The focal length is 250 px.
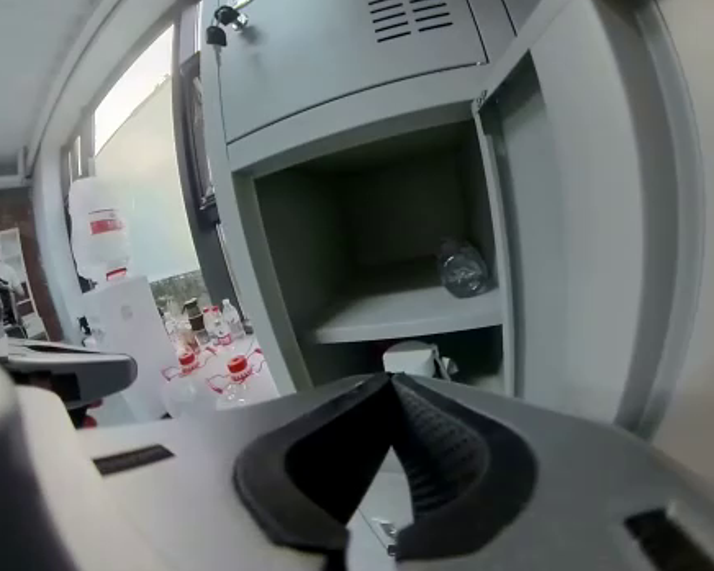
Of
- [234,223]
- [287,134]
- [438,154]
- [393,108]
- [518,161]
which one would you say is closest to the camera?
[518,161]

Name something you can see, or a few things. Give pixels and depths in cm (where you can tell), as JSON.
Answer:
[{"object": "glass bottle", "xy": [464, 270]}, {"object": "cup", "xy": [415, 362], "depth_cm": 30.9}]

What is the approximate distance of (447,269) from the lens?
0.298m

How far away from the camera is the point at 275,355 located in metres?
0.289

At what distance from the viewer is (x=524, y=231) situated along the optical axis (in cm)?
15.4

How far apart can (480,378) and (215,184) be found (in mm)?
521

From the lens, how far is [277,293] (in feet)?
0.939

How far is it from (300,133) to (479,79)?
6.23 inches

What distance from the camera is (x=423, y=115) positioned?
0.549ft

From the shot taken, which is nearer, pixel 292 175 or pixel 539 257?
pixel 539 257

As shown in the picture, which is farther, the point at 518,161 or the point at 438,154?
the point at 438,154

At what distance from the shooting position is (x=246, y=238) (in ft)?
0.820

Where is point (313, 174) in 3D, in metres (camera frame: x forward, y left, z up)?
(0.448, 0.088, 0.213)

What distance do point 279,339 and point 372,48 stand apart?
307mm

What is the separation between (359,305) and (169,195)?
1.494 meters

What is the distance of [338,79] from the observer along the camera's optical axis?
16.9cm

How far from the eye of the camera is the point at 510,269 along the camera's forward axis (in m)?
0.180

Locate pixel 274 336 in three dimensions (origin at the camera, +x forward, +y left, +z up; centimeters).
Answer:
(27.9, 9.4, -5.8)
